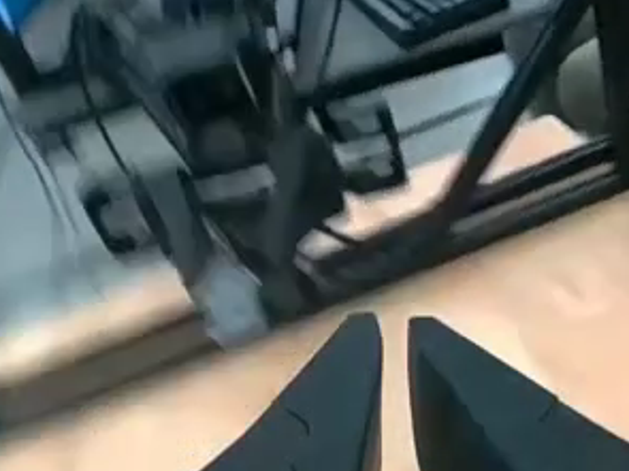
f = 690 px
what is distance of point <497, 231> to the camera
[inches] Approximately 26.3 inches
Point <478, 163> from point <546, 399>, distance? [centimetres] Approximately 56.9 centimetres
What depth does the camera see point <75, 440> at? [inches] Approximately 25.5 inches
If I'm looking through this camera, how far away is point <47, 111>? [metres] Approximately 1.002 metres
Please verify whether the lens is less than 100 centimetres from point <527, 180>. Yes
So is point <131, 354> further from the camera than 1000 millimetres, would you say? No
